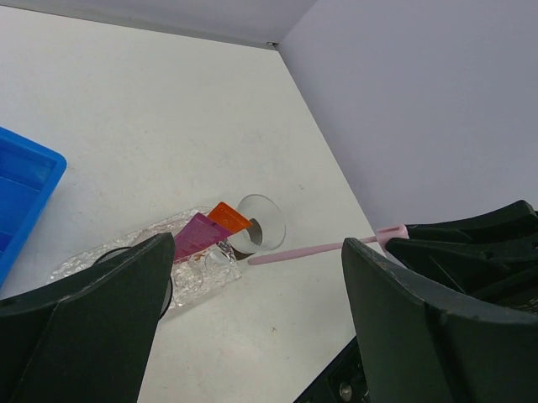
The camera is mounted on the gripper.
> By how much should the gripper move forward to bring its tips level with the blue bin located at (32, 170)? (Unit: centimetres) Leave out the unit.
17.3
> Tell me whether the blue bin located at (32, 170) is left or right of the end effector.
left
